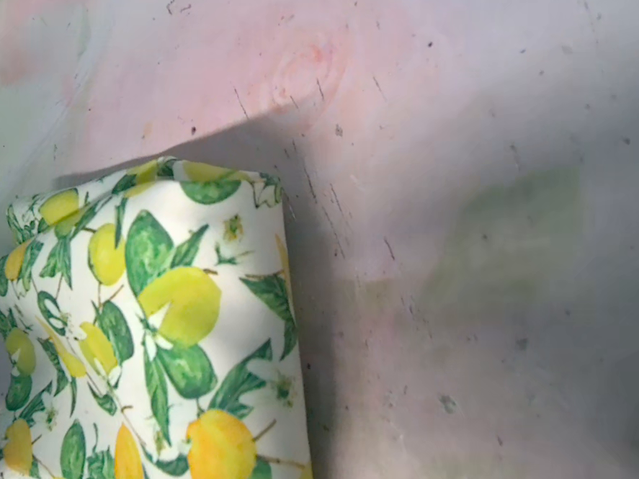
Operator: What's the z-distance of the point at x=282, y=140 from the camera in m? Use a full sentence.
Robot: The photo places the point at x=282, y=140 at a depth of 0.181 meters.
Operator: Is the point at x=222, y=436 more distant from the camera than 0.2 meters?
Robot: nope
Operator: Depth of the point at x=591, y=312 from the viewer in m? Use a full sentence.
Robot: Seen from the camera, the point at x=591, y=312 lies at a depth of 0.121 meters.
Operator: Which is the more faraway one, the point at x=342, y=225 or the point at x=594, y=29? Use a full sentence.
Robot: Given the point at x=342, y=225 and the point at x=594, y=29, the farther one from the lens is the point at x=342, y=225.
Operator: Along the viewing direction, how far away is the point at x=464, y=165 in m? Use a full sentence.
Robot: In camera coordinates, the point at x=464, y=165 has a depth of 0.142 meters.
Operator: The point at x=342, y=225 to the point at x=483, y=263, how far in m? Use a full sentence.
Robot: The estimated distance from the point at x=483, y=263 to the point at x=342, y=225 is 0.047 meters.
Operator: Along the viewing direction, how far away is the point at x=483, y=263 in m? Use a full sentence.
Robot: From where the picture was taken, the point at x=483, y=263 is about 0.136 meters away.
Operator: dist the point at x=594, y=29 to the point at x=222, y=436 in m? Use a full sentence.
Robot: The direct distance between the point at x=594, y=29 and the point at x=222, y=436 works out to 0.144 meters.
